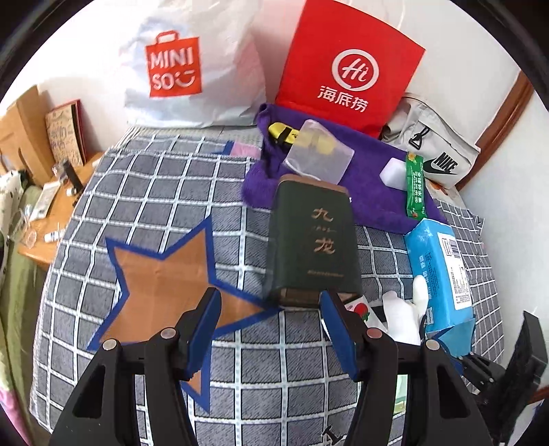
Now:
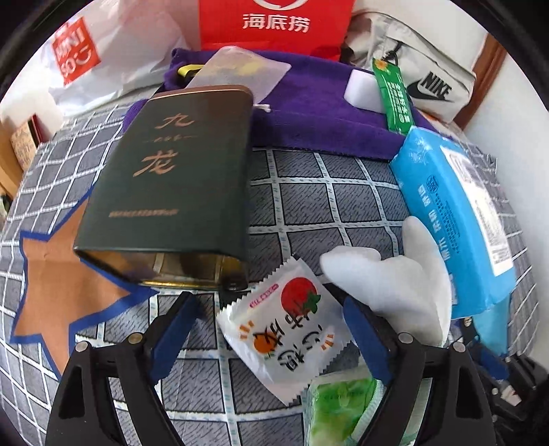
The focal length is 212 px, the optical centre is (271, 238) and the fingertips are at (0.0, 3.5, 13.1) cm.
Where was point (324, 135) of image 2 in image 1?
[373, 221]
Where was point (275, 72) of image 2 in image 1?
[344, 156]
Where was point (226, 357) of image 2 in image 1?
[325, 345]
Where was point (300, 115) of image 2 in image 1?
[363, 205]
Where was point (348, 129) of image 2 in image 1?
[386, 217]
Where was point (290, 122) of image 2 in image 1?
[357, 210]
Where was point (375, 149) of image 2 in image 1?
[398, 228]
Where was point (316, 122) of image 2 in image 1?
[371, 212]
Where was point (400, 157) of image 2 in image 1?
[412, 235]
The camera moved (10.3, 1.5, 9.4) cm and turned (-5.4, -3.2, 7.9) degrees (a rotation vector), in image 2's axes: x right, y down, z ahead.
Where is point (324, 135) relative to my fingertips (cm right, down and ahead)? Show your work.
In image 1: (373, 221)
Lens distortion: too large to triangulate
Estimated depth: about 15.6 cm
Right of the camera: about 4.4 cm
Down from the camera: about -8.5 cm
From the fingertips = (right, down, depth) - fingertips = (4.4, -8.5, 15.6) - (0.0, 3.5, 13.1) = (4.4, -12.0, 2.5) cm
Between the fingers? no
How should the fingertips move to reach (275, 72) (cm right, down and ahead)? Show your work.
In image 1: (344, 156)
Lens distortion: too large to triangulate
Estimated depth: about 17.8 cm
Right of the camera: about 0.5 cm
Down from the camera: about -18.2 cm
From the fingertips = (right, down, depth) - fingertips = (0.5, -18.2, 17.8) - (0.0, 3.5, 13.1) = (0.5, -21.7, 4.7) cm
Between the fingers? no
